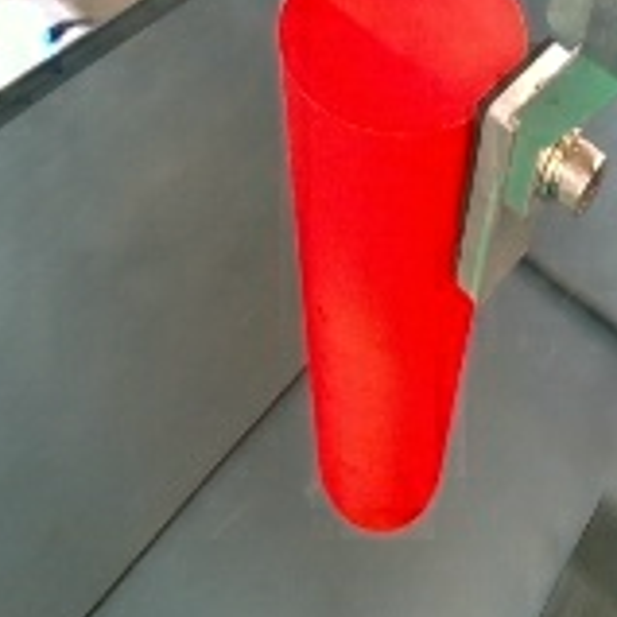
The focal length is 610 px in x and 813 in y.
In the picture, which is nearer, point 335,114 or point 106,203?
point 335,114

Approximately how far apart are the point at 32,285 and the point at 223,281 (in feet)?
0.385

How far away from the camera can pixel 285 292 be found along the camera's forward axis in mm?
449

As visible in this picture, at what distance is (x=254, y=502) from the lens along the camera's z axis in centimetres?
41.9

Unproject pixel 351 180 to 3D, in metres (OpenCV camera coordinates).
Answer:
(0.009, -0.020, 0.123)

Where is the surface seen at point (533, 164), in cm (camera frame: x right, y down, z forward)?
(4.1, -2.0, 10.7)

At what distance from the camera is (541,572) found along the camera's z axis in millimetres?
381

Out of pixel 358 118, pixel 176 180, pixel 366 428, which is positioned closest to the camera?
pixel 358 118

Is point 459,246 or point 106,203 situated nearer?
point 459,246

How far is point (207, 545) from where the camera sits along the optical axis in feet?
1.340

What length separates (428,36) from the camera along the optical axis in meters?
0.127

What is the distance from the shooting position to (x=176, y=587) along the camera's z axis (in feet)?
1.302

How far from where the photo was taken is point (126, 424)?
15.58 inches

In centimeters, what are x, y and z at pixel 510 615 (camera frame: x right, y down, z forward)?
(12.6, 14.4, 37.2)

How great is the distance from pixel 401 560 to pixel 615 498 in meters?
0.151

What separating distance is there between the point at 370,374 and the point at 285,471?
0.900 feet

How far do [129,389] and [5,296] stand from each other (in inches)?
3.23

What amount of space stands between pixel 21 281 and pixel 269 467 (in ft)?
0.593

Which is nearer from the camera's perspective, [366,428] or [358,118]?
[358,118]

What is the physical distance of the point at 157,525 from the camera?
15.99 inches

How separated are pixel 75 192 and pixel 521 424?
321 mm

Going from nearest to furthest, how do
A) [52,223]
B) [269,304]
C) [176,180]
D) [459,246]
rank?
[459,246] → [52,223] → [176,180] → [269,304]

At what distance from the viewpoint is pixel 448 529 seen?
40.0cm
